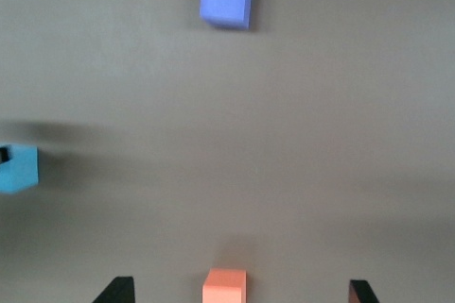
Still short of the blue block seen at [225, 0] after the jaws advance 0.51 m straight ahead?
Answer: no
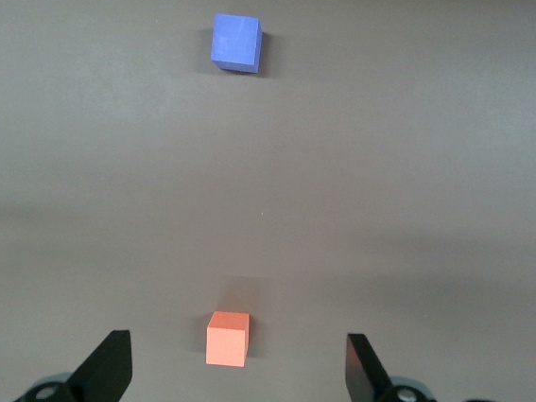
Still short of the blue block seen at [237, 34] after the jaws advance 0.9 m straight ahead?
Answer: no
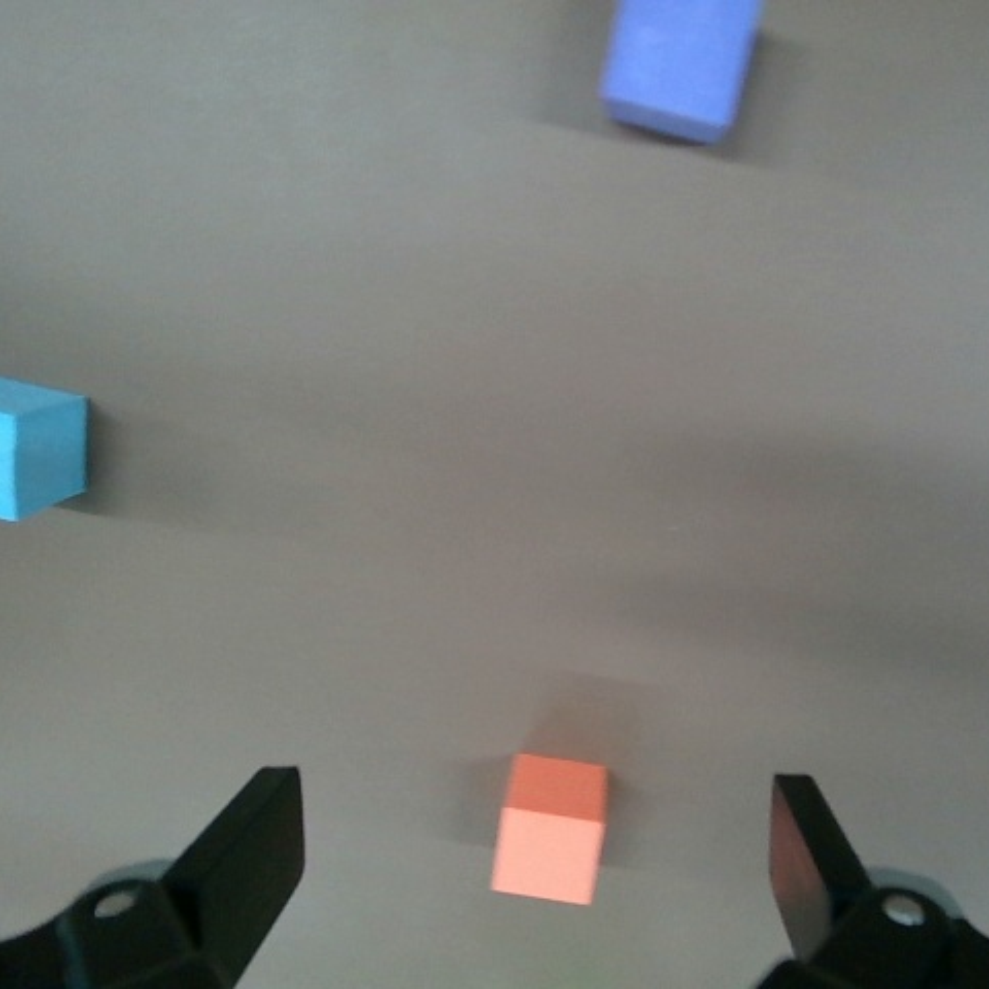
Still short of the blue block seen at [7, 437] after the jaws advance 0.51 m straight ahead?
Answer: no
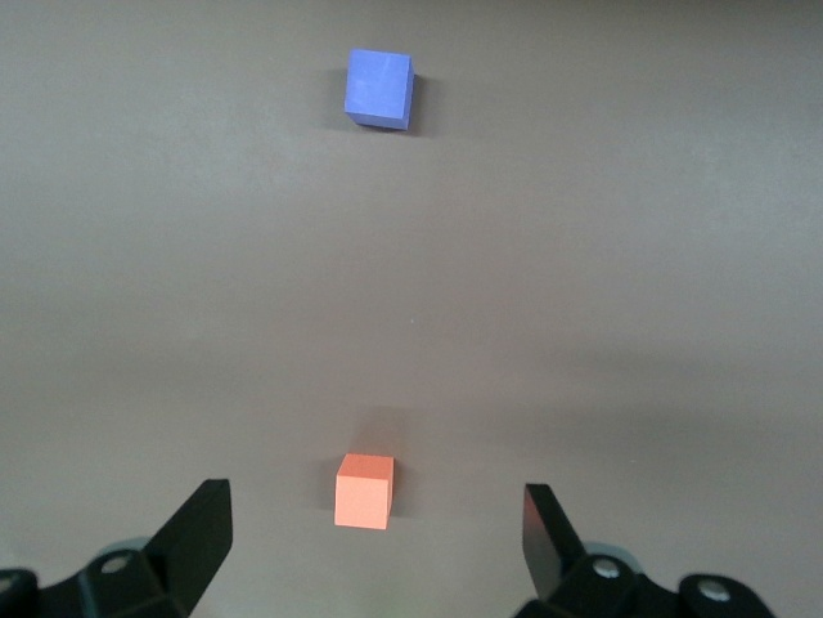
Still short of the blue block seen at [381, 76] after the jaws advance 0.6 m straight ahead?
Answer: no
